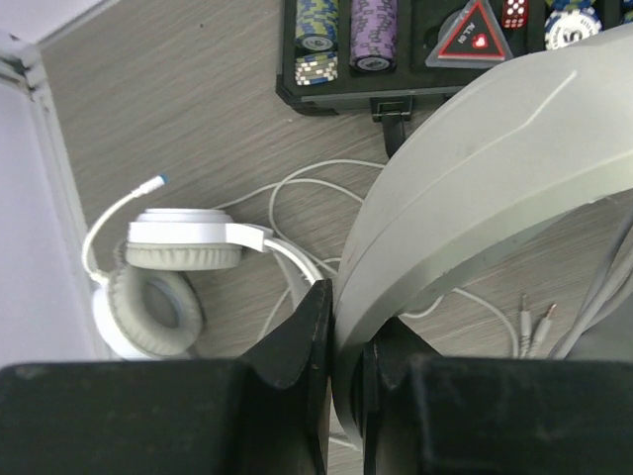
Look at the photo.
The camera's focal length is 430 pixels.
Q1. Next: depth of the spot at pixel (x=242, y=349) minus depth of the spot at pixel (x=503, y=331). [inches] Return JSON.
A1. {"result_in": 3.5}

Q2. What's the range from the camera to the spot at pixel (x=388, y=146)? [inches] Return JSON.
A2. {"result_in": 14.8}

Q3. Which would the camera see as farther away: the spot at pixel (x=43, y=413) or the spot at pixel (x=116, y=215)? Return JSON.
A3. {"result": "spot at pixel (x=116, y=215)"}

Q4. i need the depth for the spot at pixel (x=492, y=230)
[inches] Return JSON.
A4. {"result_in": 2.8}

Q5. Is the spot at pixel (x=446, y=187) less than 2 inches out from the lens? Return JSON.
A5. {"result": false}

